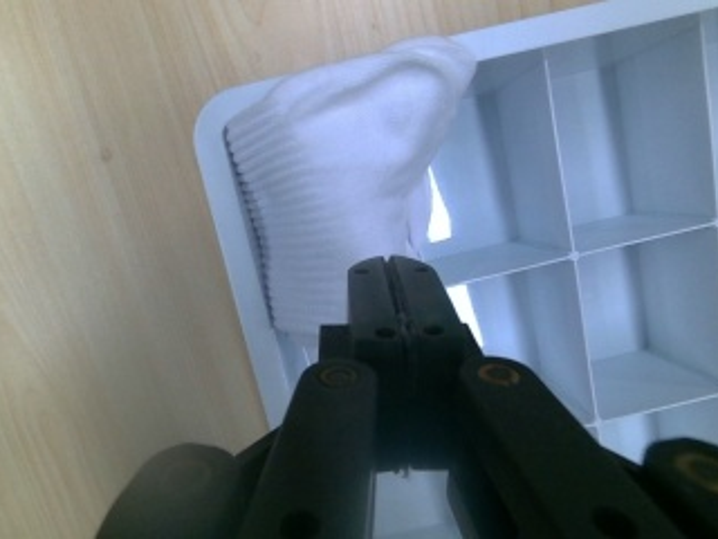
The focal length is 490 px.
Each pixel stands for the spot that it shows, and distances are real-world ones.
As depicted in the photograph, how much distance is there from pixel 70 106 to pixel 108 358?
122mm

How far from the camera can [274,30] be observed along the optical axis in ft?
0.726

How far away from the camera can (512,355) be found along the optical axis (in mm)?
257

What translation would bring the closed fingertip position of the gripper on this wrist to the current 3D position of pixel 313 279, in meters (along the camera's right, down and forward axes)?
(-0.020, -0.003, 0.037)

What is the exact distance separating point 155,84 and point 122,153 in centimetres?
3.6

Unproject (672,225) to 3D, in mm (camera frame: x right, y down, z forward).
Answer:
(130, -18, 206)

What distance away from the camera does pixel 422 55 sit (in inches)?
5.62

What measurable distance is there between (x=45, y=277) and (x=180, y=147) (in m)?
0.092

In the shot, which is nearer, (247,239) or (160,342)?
(247,239)

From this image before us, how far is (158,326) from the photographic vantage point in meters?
0.241

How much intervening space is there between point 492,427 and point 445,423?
0.023 metres

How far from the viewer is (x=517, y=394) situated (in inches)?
2.62

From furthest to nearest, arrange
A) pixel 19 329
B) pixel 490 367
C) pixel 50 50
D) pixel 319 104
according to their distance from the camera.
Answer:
1. pixel 19 329
2. pixel 50 50
3. pixel 319 104
4. pixel 490 367

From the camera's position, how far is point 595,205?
0.247 meters

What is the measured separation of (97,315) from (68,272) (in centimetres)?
2.5

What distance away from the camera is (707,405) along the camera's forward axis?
23.2cm

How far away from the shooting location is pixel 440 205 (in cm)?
24.2

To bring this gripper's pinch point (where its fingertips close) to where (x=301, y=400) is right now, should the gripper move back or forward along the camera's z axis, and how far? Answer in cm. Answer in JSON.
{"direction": "back", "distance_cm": 4.8}

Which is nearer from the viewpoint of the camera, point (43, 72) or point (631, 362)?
point (43, 72)

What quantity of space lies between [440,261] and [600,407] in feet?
0.324

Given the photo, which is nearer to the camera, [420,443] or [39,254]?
[420,443]

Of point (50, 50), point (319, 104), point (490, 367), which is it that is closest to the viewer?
point (490, 367)

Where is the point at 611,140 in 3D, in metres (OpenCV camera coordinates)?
(0.124, -0.063, 0.242)

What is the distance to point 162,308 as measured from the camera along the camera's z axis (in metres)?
0.240

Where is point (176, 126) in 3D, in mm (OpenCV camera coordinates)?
(-86, -67, 225)

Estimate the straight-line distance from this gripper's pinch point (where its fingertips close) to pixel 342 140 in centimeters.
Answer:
5.3

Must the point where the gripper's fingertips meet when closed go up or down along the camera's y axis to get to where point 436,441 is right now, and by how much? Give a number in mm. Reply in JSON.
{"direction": "down", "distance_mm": 23}
